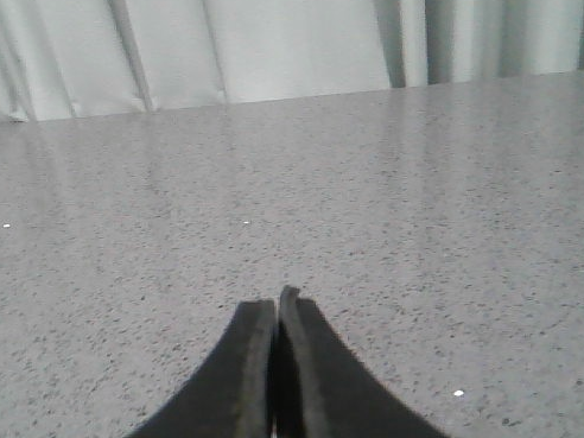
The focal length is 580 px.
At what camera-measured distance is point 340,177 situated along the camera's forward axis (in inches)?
18.27

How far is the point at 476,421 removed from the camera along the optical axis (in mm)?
237

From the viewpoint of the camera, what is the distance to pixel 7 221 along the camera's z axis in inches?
17.59

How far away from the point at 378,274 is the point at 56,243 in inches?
8.88

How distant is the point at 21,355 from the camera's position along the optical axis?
0.298 meters

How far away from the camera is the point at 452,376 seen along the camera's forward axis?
0.852ft

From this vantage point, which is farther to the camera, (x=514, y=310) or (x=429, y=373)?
(x=514, y=310)

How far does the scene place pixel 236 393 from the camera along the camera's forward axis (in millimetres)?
81

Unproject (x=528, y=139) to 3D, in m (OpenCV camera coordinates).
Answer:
(0.200, -0.068, 0.500)

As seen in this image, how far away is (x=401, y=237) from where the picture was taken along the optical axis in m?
0.370

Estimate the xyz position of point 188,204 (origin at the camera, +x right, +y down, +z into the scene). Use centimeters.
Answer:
(-8.0, -1.1, 44.4)

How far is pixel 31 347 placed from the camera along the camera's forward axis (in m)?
0.304

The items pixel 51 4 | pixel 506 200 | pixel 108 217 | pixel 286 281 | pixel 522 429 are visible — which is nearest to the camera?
pixel 522 429

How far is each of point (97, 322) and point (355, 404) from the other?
10.52 inches

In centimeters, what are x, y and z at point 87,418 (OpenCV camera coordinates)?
(-8.9, 8.7, 25.5)

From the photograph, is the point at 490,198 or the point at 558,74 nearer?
the point at 490,198

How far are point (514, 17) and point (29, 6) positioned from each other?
55.3cm

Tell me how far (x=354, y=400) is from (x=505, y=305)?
243 mm

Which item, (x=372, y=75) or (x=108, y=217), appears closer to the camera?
(x=108, y=217)

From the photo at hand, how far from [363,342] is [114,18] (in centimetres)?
50.9

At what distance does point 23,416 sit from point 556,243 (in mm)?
298

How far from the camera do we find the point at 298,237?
382 millimetres

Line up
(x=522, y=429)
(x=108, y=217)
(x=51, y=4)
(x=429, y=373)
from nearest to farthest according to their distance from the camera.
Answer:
(x=522, y=429)
(x=429, y=373)
(x=108, y=217)
(x=51, y=4)
